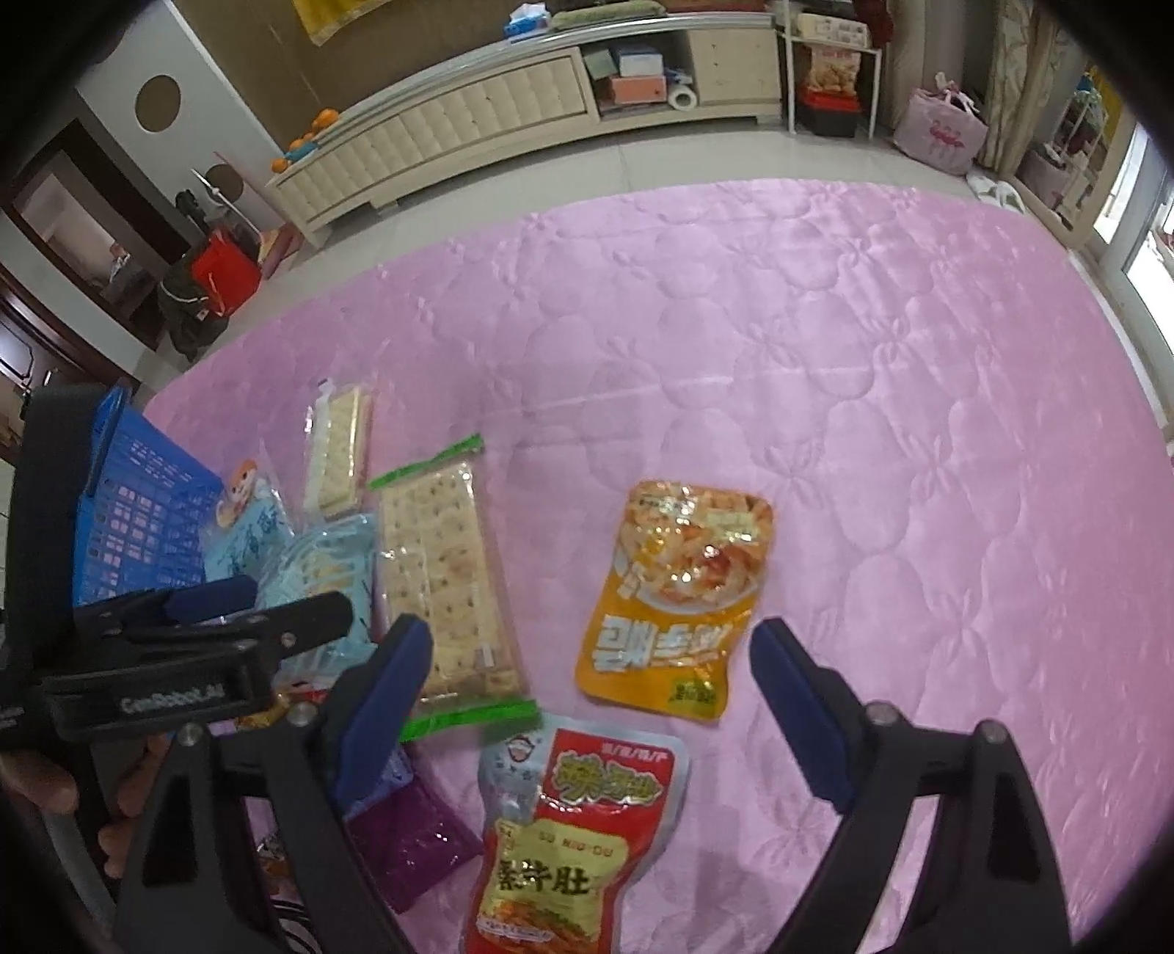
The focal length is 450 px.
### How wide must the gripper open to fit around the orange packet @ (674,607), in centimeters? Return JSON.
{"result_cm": 5.2}

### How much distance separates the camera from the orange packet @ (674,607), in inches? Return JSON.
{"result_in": 5.9}

